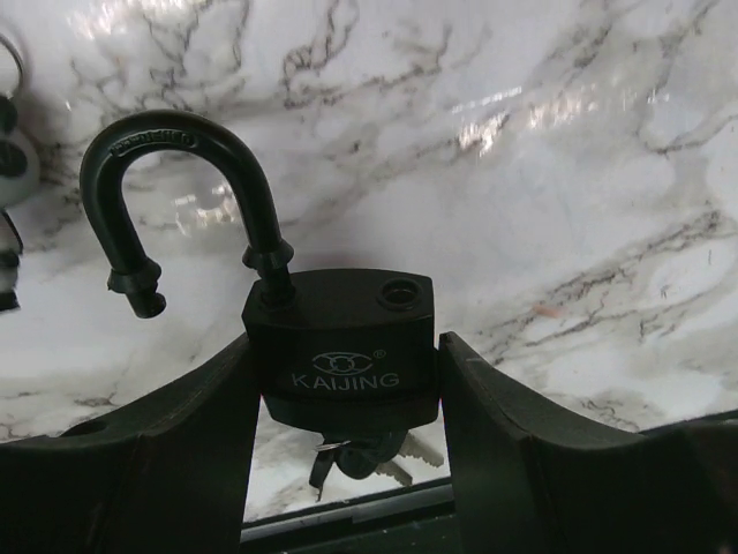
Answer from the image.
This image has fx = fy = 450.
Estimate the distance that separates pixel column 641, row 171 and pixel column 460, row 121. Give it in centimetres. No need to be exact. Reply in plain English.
I get 7cm.
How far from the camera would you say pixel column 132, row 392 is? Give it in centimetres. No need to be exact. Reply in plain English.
Estimated at 18cm.
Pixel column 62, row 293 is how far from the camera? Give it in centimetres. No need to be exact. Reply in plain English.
Roughly 16cm from the viewpoint.
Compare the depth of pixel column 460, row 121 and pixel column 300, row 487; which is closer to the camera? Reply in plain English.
Pixel column 460, row 121 is closer to the camera.
